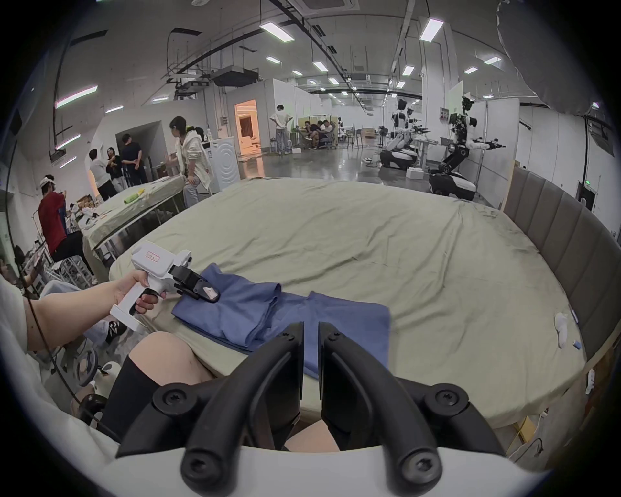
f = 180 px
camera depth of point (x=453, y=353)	24 cm.
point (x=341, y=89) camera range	567 cm.
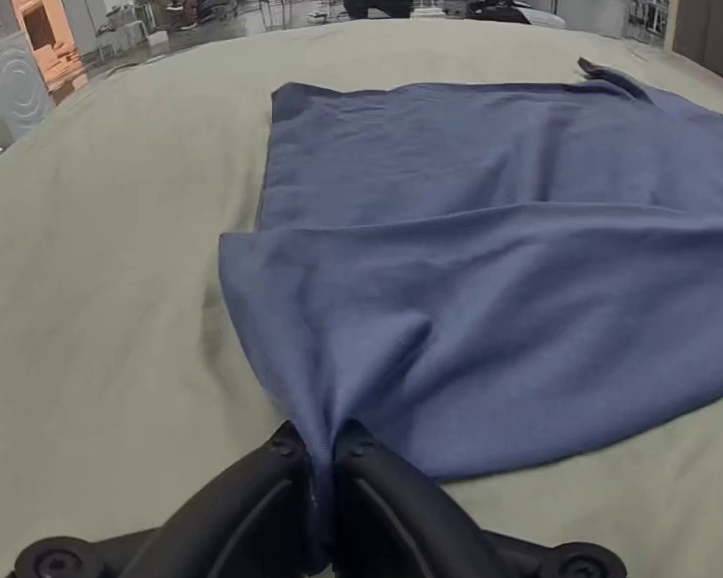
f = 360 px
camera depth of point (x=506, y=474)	12 cm.
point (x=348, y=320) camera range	15 cm.
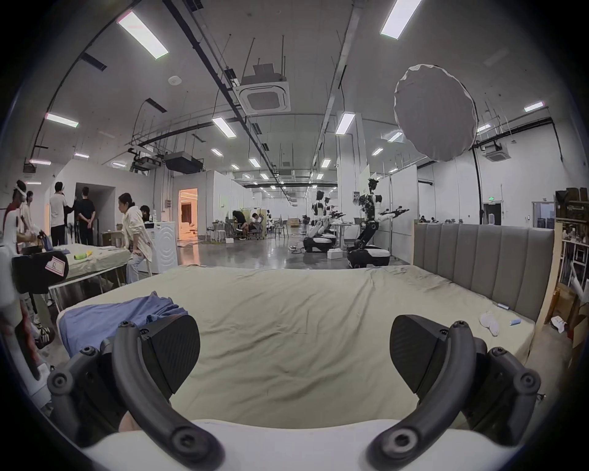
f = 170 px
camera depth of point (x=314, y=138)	769 cm.
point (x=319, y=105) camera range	547 cm.
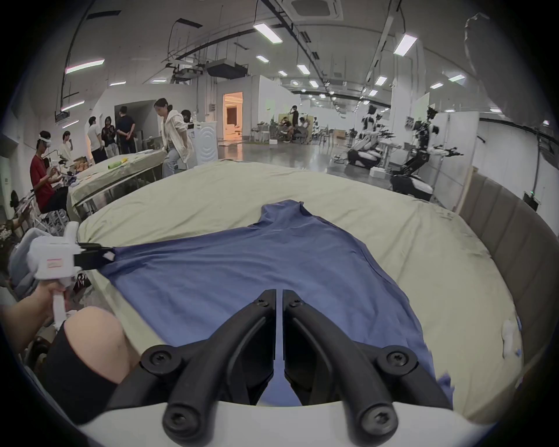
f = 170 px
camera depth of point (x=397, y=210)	64 cm.
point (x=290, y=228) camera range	48 cm.
